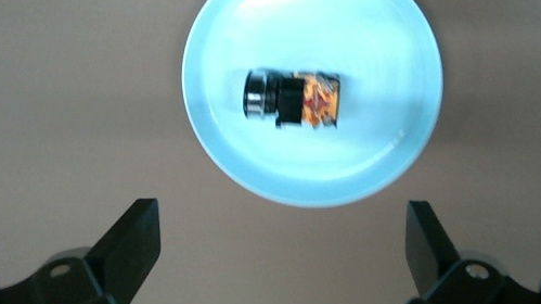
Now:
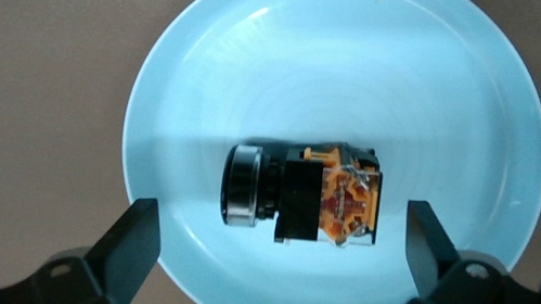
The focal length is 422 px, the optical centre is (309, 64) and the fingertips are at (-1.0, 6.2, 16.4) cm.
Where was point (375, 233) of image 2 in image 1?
[336, 120]
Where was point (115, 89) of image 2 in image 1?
[176, 37]
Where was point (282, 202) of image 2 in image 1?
[280, 102]
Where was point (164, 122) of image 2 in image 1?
[207, 58]
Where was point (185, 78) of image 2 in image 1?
[220, 31]
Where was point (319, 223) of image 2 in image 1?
[302, 114]
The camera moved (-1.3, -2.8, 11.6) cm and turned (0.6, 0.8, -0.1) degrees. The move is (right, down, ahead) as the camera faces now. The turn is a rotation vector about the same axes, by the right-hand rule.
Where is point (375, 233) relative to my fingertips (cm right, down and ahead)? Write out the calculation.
Match in image 1: (336, 120)
Lens distortion: small
Without the rotation = (336, 120) rotated by (-0.6, -0.8, 0.1) degrees = (330, 124)
Parallax in y = 124 − 233 = -109 px
Pixels from centre = 124 − 64 = 60 px
Depth = (focal length × move down − pixels from centre × move ahead) ÷ parallax = (422 × (-2.8) − 60 × 11.6) ÷ (-109) = (-1181.6 − 696) ÷ (-109) = -1877.6 ÷ (-109) = 17.2 cm
Right of the camera = (x − centre x) × depth ÷ focal length = (375 − 309) × 17.2 ÷ 422 = 2.7 cm
Down from the camera = (y − centre y) × depth ÷ focal length = (233 − 64) × 17.2 ÷ 422 = 6.9 cm
Offset = (right, down, depth) − fingertips = (2.7, 6.9, 17.2) − (-1.0, 6.2, 16.4) = (3.7, 0.7, 0.8) cm
Would the fingertips close on that exact spot? maybe
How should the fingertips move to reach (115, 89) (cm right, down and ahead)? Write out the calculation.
Match in image 1: (176, 37)
Lens distortion: small
Without the rotation = (176, 37) rotated by (-0.6, -0.8, 0.1) degrees = (170, 41)
Parallax in x = 170 − 115 = 55 px
Pixels from centre = 170 − 309 = -139 px
Depth = (focal length × move right − pixels from centre × move ahead) ÷ parallax = (422 × (-1.3) − (-139) × 11.6) ÷ 55 = (-548.6 − (-1612.4)) ÷ 55 = 1063.8 ÷ 55 = 19.3 cm
Right of the camera = (x − centre x) × depth ÷ focal length = (115 − 309) × 19.3 ÷ 422 = -8.9 cm
Down from the camera = (y − centre y) × depth ÷ focal length = (89 − 64) × 19.3 ÷ 422 = 1.1 cm
Offset = (right, down, depth) − fingertips = (-8.9, 1.1, 19.3) − (-1.0, 6.2, 16.4) = (-7.9, -5.1, 2.9) cm
Would the fingertips close on that exact spot? no
